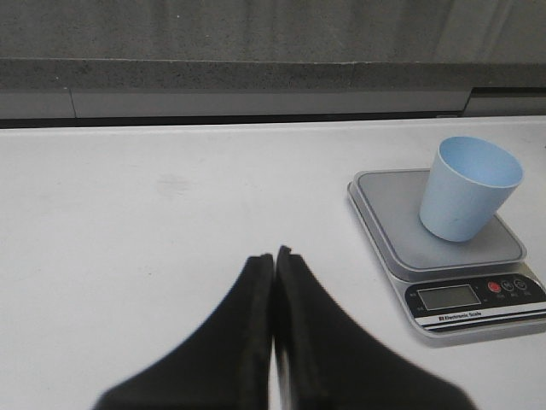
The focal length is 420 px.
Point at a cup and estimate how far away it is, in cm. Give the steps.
Location: (490, 172)
Edges: (446, 239), (489, 142)
Span in the image = √((489 − 446)² + (239 − 142)²) = 106 px
True span ≈ 10.0 cm
Distance = focal length × true span ÷ span in the image = 420 × 10.0 ÷ 106 = 39.6 cm
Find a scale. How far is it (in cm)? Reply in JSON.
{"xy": [471, 290], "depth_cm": 39.1}
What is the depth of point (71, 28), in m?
0.547
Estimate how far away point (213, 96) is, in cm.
56.5
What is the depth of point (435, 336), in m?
0.354
